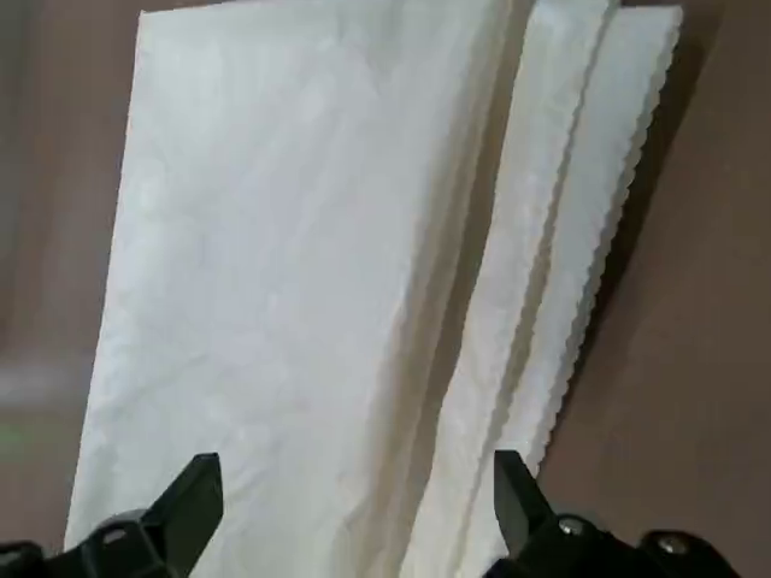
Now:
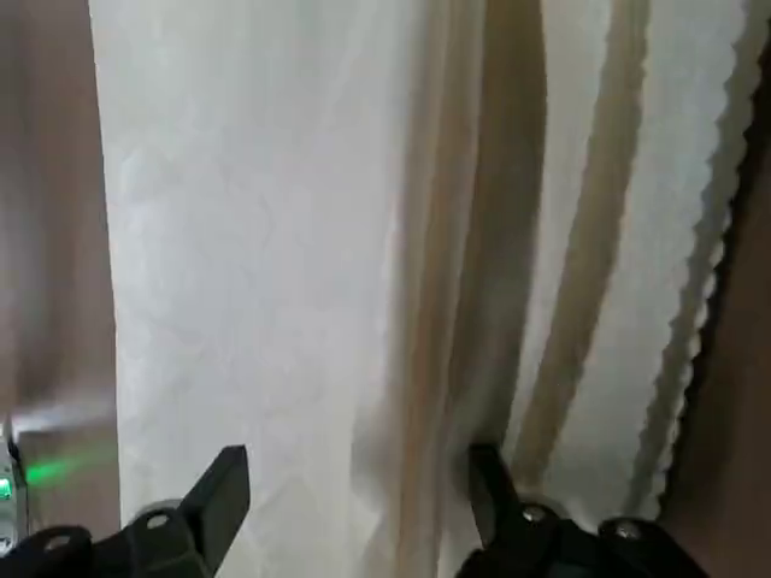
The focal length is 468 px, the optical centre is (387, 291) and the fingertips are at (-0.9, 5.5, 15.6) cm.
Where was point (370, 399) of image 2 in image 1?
[357, 417]
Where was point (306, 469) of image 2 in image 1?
[281, 463]
